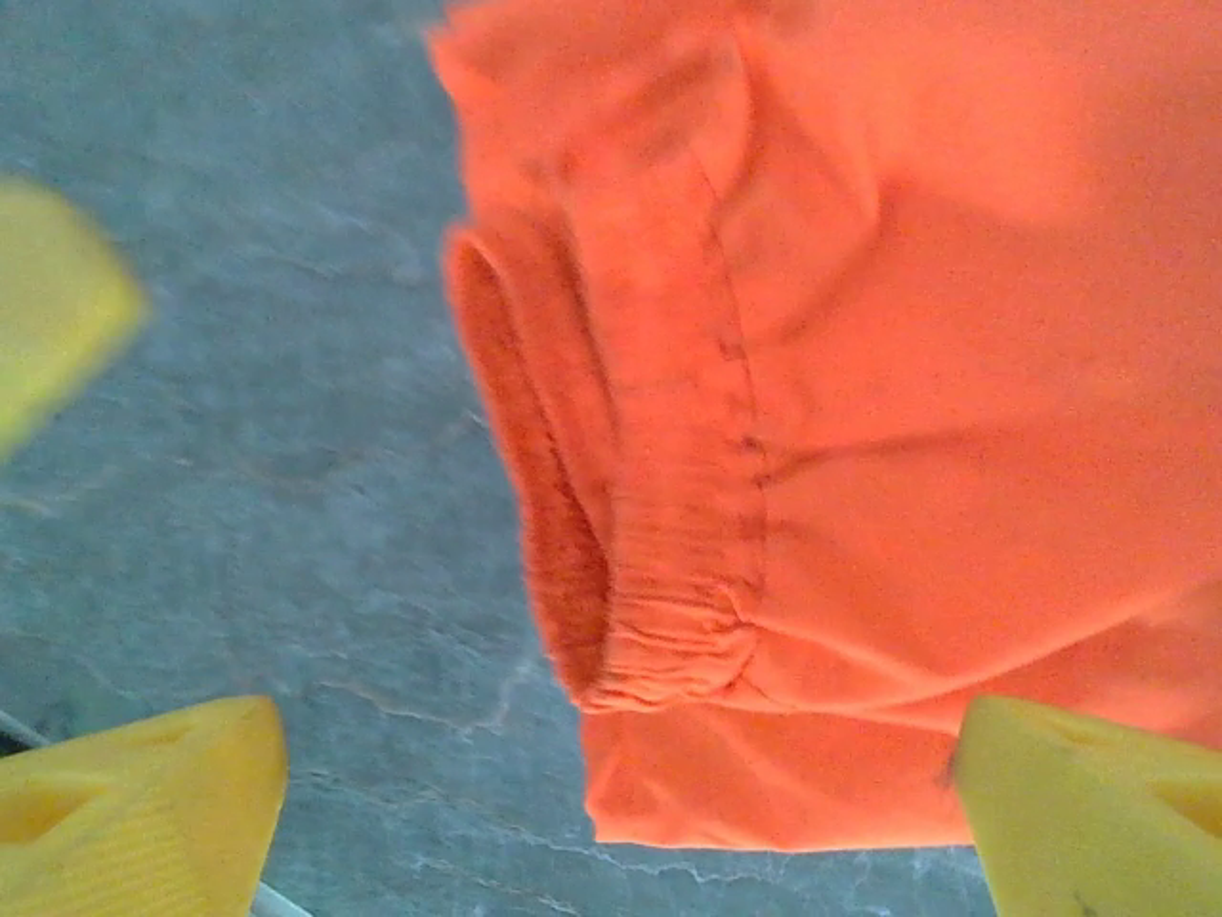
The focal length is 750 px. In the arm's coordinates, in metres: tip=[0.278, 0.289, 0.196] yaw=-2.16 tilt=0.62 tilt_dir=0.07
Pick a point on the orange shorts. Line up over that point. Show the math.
Orange shorts: at (837, 287)
Spot straight below the gripper: (789, 599)
Error right in the image ≈ 0.011 m
Error up in the image ≈ 0.083 m
Image right, in the arm's axes = (cos(yaw), sin(yaw)) = (cos(-2.16), sin(-2.16)) = (-0.556, -0.831)
Image up, in the arm's axes = (-sin(yaw), cos(yaw)) = (0.831, -0.556)
Move = error right · image right + error up · image up = 0.011 · (-0.556, -0.831) + 0.083 · (0.831, -0.556) = (0.063, -0.055) m
New position = tip + move = (0.278, 0.289) + (0.063, -0.055) = (0.341, 0.234) m
Length of the move = √(0.063² + (-0.055)²) = 0.084 m
Already lined up (within 0.02 m)? 0.084 ≥ 0.02, so no
